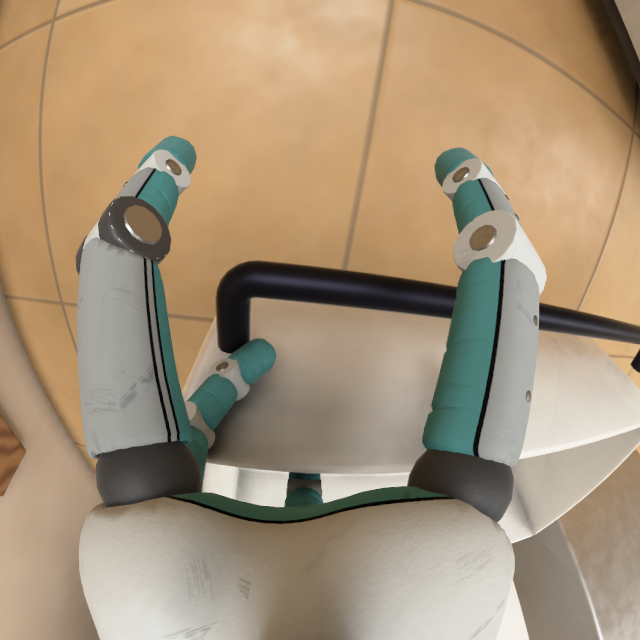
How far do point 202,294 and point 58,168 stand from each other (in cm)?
23.0

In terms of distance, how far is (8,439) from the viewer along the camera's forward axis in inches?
10.30

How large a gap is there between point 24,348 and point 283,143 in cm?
51.6

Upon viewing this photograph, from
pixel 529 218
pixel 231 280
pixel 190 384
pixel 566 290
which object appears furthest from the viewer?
pixel 566 290

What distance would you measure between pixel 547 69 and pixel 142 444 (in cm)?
41.4

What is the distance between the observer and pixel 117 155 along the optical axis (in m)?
0.223

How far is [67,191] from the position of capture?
23.3 cm

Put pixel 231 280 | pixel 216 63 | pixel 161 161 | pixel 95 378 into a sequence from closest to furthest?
pixel 95 378, pixel 161 161, pixel 231 280, pixel 216 63

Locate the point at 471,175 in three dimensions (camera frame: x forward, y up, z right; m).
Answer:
(0.074, 0.042, 0.044)

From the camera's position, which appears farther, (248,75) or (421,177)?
(421,177)

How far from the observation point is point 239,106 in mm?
214

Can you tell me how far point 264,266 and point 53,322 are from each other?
398 mm

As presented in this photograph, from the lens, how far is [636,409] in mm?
176

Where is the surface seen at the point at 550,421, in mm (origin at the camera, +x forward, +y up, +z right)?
(163, -71, 161)

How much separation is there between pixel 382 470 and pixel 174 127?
0.307 meters

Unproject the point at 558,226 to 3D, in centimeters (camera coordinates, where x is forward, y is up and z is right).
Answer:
(27.6, 11.2, 28.5)

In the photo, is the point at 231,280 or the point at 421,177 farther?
the point at 421,177

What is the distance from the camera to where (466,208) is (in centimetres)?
6.9

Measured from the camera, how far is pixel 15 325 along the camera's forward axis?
31.6cm

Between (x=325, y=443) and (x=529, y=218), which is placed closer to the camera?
(x=325, y=443)

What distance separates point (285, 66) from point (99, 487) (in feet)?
0.958

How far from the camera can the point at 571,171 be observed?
0.239m

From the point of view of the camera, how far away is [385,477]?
406 millimetres
